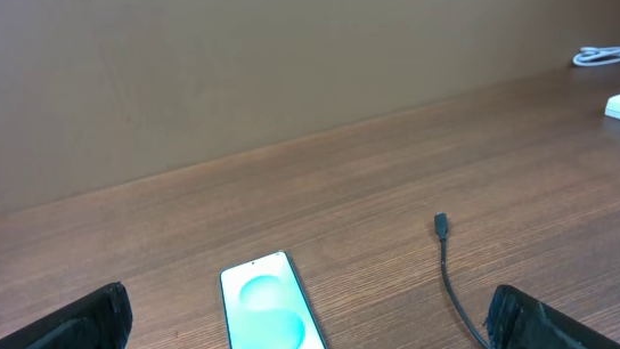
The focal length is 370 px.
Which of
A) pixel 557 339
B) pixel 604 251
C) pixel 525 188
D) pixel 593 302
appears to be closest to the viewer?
pixel 557 339

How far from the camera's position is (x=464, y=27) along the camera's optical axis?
658mm

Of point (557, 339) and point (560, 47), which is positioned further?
point (560, 47)

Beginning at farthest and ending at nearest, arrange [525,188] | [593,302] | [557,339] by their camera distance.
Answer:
1. [525,188]
2. [593,302]
3. [557,339]

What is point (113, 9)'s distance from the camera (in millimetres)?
489

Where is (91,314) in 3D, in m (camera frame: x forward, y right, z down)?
(0.079, -0.047, 0.030)

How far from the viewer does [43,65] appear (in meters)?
0.49

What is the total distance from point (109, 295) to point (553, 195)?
44.9 cm

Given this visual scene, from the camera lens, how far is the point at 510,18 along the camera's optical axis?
67.7cm

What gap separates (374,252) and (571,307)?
6.51 inches

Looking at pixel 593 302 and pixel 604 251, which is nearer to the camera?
pixel 593 302

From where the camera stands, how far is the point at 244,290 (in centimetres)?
33.8

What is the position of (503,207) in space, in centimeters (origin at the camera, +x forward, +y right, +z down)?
(39.8, 21.1, 3.5)

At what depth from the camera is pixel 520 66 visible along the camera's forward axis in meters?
0.73

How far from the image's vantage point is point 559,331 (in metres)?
0.07

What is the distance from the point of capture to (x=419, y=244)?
0.37 metres

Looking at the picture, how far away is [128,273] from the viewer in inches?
15.53

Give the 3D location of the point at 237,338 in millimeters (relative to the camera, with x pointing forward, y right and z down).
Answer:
(294, -57, 130)

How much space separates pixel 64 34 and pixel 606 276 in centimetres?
65.5

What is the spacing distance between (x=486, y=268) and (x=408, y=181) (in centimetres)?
16.5

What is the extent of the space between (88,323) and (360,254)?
0.31 m

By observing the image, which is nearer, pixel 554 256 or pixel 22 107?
pixel 554 256

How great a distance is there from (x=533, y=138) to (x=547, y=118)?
0.276 feet
